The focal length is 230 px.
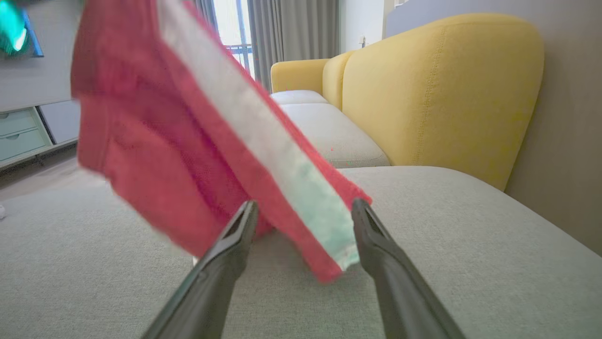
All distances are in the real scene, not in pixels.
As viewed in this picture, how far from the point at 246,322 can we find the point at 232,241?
0.495ft

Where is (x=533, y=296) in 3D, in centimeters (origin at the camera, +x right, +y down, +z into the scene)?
(21.7, 10.2, 20.5)

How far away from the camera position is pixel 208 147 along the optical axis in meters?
0.19

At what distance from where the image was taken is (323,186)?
19.0 centimetres

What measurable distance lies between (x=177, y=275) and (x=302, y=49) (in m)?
3.73

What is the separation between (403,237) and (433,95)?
0.43m

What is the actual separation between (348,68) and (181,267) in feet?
4.78

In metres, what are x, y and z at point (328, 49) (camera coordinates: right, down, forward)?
(0.391, -2.010, 3.338)

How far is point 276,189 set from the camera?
19.3 cm

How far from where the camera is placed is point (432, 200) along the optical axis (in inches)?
13.90

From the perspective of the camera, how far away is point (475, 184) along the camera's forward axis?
423 mm

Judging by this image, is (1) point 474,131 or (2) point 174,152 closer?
(2) point 174,152

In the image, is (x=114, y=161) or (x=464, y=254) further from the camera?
(x=464, y=254)

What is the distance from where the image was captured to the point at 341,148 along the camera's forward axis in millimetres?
698

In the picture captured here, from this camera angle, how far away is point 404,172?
1.546ft

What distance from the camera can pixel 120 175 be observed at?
0.16m

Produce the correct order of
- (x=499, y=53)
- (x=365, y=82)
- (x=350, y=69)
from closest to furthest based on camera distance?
(x=499, y=53)
(x=365, y=82)
(x=350, y=69)

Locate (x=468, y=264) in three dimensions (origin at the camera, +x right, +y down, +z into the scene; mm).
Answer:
(178, 81, 241)

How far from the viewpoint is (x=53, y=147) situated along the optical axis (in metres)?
1.82

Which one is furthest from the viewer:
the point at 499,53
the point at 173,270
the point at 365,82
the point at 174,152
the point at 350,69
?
the point at 350,69

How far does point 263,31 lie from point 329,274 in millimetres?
3827

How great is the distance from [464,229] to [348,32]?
3018 mm

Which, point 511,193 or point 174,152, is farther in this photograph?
point 511,193
